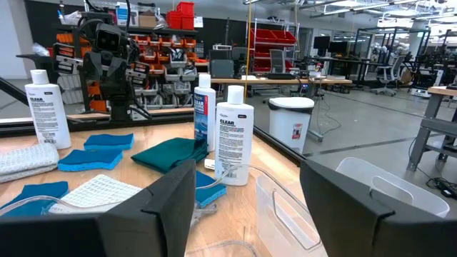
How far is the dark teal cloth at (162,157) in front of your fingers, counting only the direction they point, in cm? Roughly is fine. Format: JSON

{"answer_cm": 33}

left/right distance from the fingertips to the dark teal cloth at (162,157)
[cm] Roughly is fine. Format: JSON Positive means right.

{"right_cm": -15}

